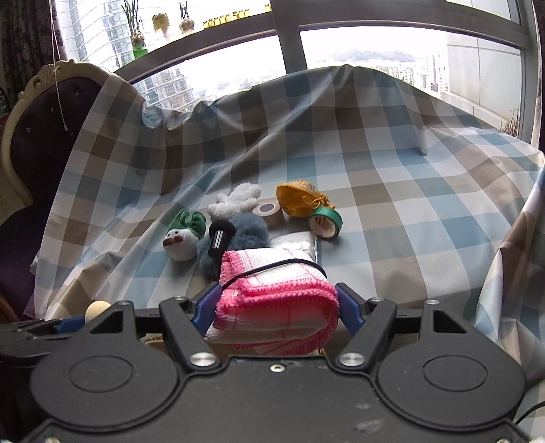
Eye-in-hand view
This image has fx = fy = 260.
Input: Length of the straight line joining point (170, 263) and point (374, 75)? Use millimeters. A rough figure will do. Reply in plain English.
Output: Close to 646 mm.
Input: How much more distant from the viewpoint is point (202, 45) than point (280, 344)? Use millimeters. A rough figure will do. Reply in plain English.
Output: My estimate is 528 mm.
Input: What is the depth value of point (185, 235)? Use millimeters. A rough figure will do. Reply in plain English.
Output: That's 355 mm.
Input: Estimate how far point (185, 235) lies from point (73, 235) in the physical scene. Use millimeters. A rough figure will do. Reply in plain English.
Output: Estimated: 389 mm.
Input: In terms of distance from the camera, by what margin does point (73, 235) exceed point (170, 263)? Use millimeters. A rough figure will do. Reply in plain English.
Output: 93 mm.
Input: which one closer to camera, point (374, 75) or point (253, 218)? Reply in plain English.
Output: Looks like point (253, 218).
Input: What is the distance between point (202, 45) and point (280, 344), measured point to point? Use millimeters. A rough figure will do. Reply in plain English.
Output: Close to 887 mm.
